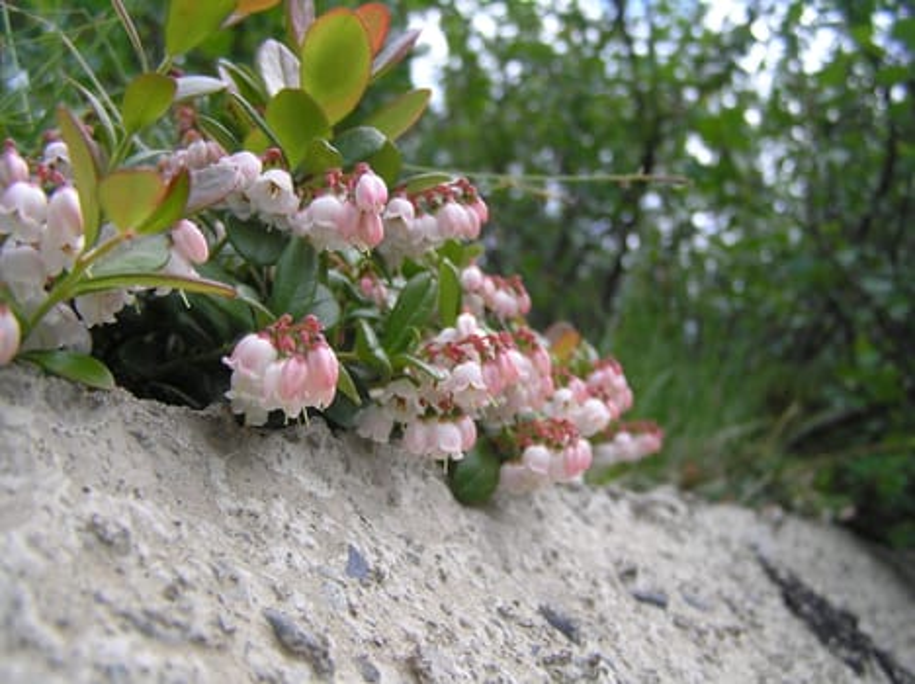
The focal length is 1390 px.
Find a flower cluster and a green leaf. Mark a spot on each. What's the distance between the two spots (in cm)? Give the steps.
Flower cluster: at (282, 370), depth ~ 14.5 cm
Green leaf: at (153, 284), depth ~ 14.1 cm
Difference across the image ~ 1.5 cm
Depth difference = 14.5 - 14.1 = 0.4 cm
Total distance = sqrt(difference across the image**2 + depth difference**2) = sqrt(1.5**2 + 0.4**2) = 1.6 cm
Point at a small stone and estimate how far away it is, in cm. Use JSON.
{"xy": [302, 641], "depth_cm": 13.7}
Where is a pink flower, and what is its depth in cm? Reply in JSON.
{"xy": [321, 376], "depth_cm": 14.6}
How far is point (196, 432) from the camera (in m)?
0.155
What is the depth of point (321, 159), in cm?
16.5
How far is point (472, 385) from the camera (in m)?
0.165
